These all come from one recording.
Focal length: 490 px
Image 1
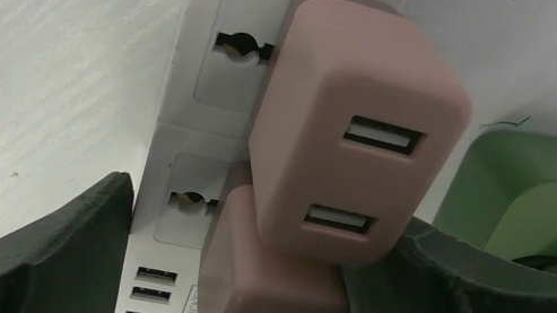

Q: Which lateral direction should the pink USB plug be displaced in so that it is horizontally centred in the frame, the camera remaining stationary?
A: left
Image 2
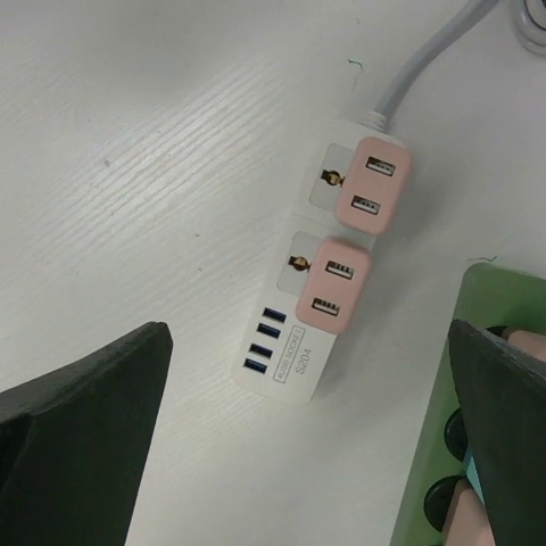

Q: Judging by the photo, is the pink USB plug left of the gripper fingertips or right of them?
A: right
